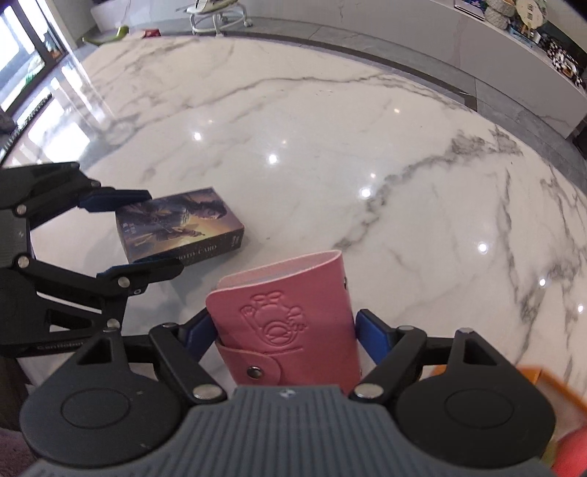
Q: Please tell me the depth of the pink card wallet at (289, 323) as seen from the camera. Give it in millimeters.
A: Roughly 117mm from the viewpoint.
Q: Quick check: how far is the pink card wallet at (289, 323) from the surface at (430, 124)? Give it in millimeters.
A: About 288mm.
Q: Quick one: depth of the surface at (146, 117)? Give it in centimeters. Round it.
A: It's 30cm away.
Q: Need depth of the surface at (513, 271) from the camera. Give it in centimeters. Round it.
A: The depth is 21cm.
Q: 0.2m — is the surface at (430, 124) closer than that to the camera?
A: no
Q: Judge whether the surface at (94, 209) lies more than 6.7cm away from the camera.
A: yes
